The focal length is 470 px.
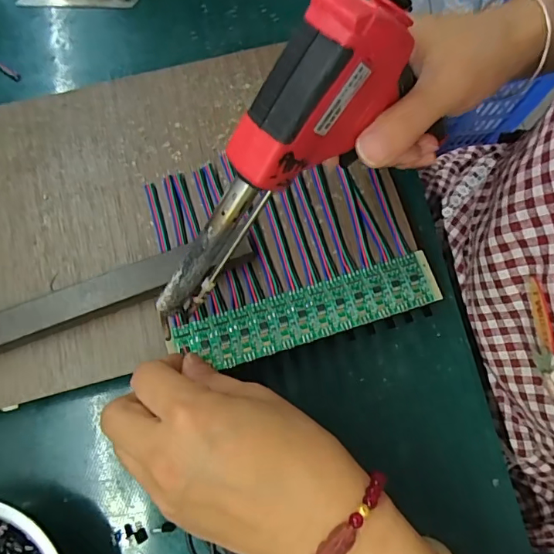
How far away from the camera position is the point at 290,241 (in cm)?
29.6

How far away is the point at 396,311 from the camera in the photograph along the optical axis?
28.4 cm

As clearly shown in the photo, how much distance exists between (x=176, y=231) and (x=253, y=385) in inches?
4.49

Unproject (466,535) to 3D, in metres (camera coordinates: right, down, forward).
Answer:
(0.108, 0.147, 0.270)

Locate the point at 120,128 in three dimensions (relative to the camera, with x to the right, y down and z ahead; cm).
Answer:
(-10.6, -10.1, 31.9)

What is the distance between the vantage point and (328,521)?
19.3 centimetres

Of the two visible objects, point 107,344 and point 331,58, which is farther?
point 107,344

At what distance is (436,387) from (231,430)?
0.163 metres

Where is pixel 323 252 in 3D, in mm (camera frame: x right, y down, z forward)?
(29, -16, 297)

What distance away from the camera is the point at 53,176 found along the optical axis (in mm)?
308

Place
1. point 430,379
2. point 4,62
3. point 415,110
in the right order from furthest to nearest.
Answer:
point 4,62, point 430,379, point 415,110

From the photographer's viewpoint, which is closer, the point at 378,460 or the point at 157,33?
the point at 378,460

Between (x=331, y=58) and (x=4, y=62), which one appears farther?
(x=4, y=62)

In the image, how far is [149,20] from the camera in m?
0.380

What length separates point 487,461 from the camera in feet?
0.952

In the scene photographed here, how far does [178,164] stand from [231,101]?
0.060 m

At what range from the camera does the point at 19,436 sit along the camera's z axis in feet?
0.973

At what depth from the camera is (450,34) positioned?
22.7cm

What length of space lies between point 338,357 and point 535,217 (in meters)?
0.140

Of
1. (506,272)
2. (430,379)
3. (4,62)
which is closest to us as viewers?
(506,272)

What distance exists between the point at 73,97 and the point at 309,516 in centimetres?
30.1

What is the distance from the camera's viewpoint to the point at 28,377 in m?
0.277

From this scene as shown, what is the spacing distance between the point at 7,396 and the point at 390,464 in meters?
0.231
